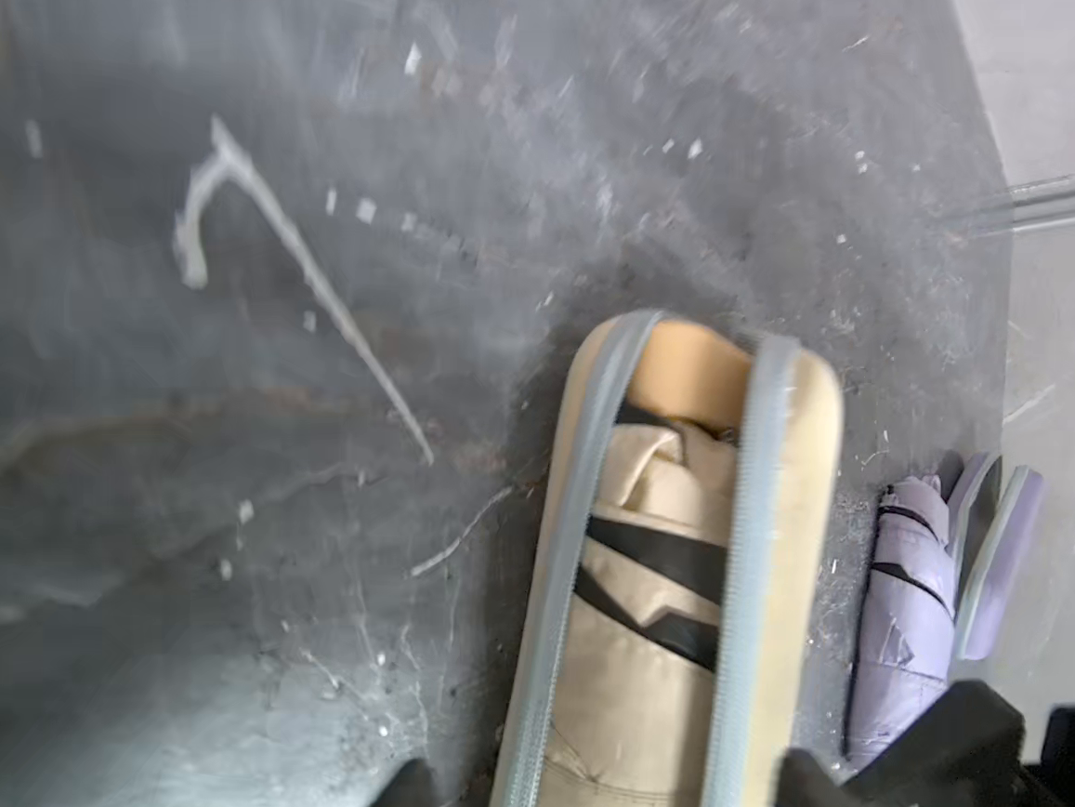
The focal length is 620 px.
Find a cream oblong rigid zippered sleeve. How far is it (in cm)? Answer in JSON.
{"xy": [788, 509], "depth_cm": 12.9}
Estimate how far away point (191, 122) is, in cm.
10.5
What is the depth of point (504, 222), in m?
0.156
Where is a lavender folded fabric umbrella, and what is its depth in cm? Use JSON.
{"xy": [903, 587], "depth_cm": 34.4}
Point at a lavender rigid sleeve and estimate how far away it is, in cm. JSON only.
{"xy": [999, 538], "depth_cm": 44.7}
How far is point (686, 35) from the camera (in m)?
0.213
